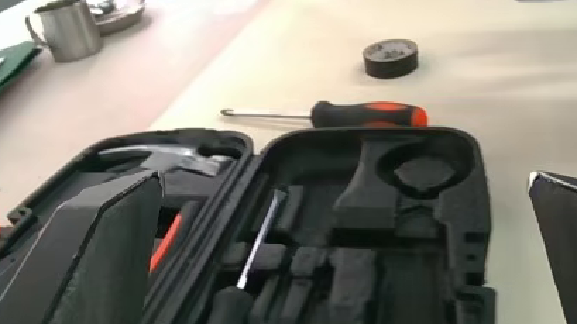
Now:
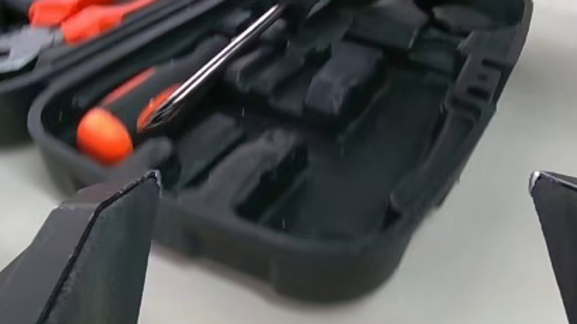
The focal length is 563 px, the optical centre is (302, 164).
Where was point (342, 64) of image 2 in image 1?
[347, 278]
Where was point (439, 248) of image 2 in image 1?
out of view
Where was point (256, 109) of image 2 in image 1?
out of view
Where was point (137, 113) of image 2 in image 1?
out of view
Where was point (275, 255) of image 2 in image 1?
out of view
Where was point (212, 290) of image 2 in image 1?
out of view
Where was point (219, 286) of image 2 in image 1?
out of view
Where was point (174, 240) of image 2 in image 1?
out of view
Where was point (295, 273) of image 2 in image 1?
out of view
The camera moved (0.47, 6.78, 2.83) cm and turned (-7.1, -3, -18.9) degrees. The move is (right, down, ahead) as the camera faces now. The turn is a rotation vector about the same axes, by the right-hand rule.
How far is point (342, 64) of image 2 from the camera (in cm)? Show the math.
In image 1: (347, 278)
Lens distortion: small
Corrected for the turn = (347, 278) rotated by (7.1, 3, 18.9) degrees = (348, 221)
Parallax in y = 221 - 64 = 157 px
Pixels from centre = 221 - 164 = 57 px
Depth = (focal length · move down - pixels from centre · move ahead) / parallax = (563 · 6.78 - 57 · 2.83) / 157 = (3817.14 - 161.31) / 157 = 3655.83 / 157 = 23.3 cm
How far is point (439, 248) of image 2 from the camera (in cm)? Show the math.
In image 1: out of view, so can't triangulate
Depth by eye ≈ 18.0 cm
